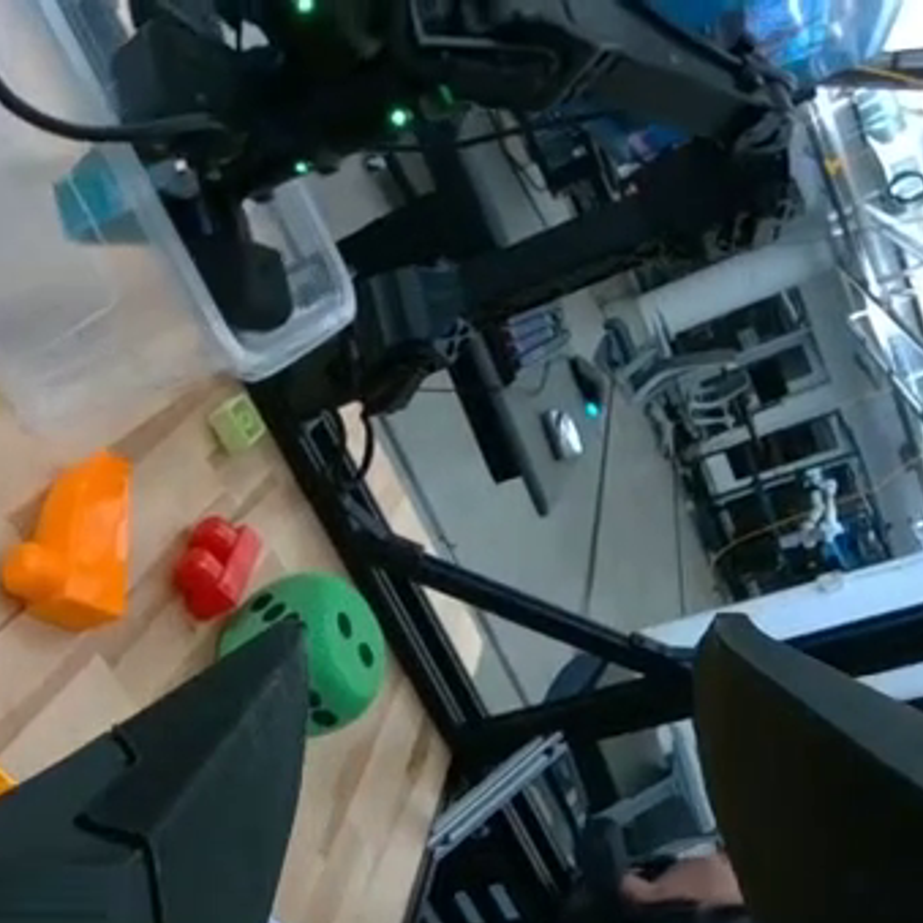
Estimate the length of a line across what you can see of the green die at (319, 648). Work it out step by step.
Real size: about 10.2 cm
Opposite edges: (255, 594), (375, 696)
Size in the image = sqrt((375 - 255)^2 + (696 - 594)^2) = 157 px
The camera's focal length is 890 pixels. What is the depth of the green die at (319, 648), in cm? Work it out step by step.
Distance = focal length * real size / size in the image = 890 * 10.2 / 157 = 57.8 cm
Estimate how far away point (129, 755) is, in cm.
7.1
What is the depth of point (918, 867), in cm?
6.2
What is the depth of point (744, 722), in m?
0.09
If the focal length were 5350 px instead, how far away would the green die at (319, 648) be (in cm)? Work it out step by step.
Distance = focal length * real size / size in the image = 5350 * 10.2 / 157 = 347.6 cm
